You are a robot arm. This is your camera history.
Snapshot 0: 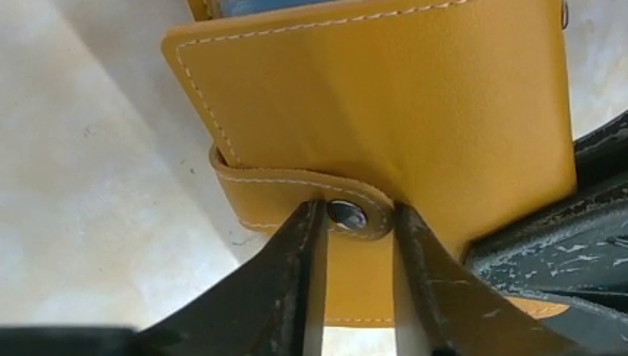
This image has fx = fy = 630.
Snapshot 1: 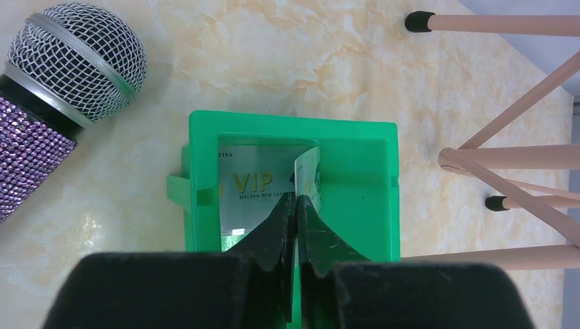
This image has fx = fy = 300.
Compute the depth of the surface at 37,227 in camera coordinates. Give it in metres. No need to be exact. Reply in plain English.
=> Seen from the camera, the surface at 37,227 lies at a depth of 0.15 m.
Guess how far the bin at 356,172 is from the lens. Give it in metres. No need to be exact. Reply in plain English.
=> The bin at 356,172 is at a depth of 0.19 m.
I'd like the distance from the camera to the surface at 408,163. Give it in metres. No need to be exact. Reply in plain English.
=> The range from the camera to the surface at 408,163 is 0.30 m.
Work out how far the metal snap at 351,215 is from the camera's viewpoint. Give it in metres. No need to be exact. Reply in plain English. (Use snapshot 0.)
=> The distance between the lens and the metal snap at 351,215 is 0.14 m.
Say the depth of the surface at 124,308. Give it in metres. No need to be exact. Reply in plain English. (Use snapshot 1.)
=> From where the picture was taken, the surface at 124,308 is about 0.03 m away.
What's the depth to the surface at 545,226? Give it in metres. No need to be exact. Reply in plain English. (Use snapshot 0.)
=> The camera sees the surface at 545,226 at a depth of 0.14 m.
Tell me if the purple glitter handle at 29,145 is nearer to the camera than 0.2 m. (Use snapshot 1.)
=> yep
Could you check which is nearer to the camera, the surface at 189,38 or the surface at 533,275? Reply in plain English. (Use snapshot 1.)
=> The surface at 189,38 and the surface at 533,275 differ in depth, and the closer of them is the surface at 189,38.
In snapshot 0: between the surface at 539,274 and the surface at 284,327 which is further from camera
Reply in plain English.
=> Of the surface at 539,274 and the surface at 284,327, the more distant from the viewpoint is the surface at 539,274.
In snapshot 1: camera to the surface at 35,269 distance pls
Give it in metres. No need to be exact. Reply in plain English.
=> Seen from the camera, the surface at 35,269 lies at a depth of 0.15 m.
